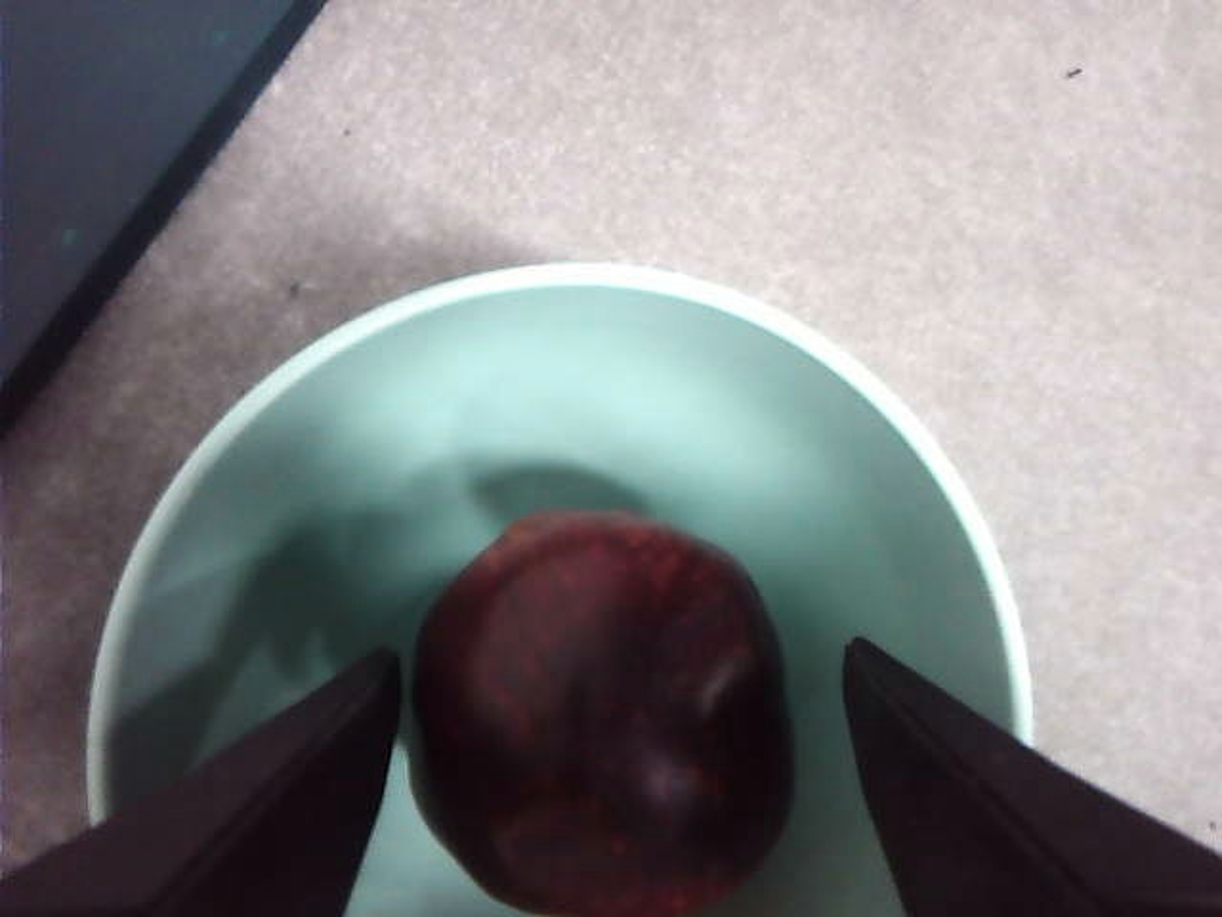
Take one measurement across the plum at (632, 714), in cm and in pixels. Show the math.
Real size ≈ 5.1 cm
Opposite edges: (415, 714), (787, 714)
Size in the image = 787 − 415 = 372 px
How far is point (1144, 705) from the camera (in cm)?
18.0
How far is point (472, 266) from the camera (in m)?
0.177
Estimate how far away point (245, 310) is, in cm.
17.0
